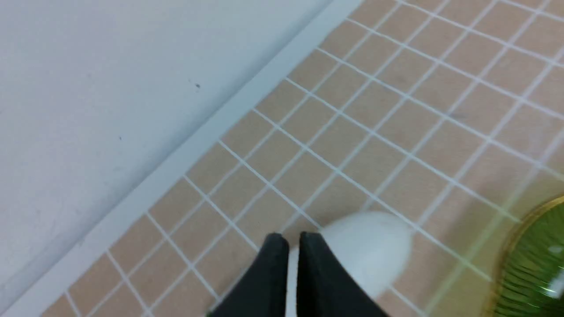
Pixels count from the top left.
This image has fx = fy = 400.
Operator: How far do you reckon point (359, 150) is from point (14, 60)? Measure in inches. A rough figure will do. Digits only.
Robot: 11
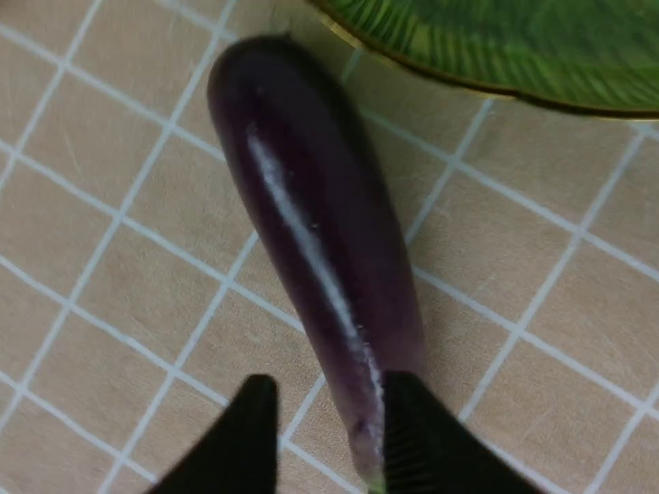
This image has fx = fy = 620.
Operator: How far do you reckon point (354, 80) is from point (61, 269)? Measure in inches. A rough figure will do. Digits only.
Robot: 5
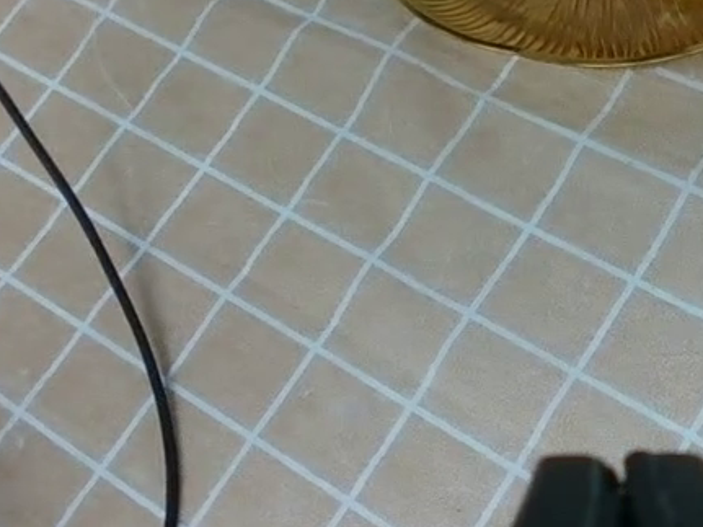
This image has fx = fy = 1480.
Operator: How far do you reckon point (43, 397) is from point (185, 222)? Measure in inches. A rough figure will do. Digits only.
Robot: 3
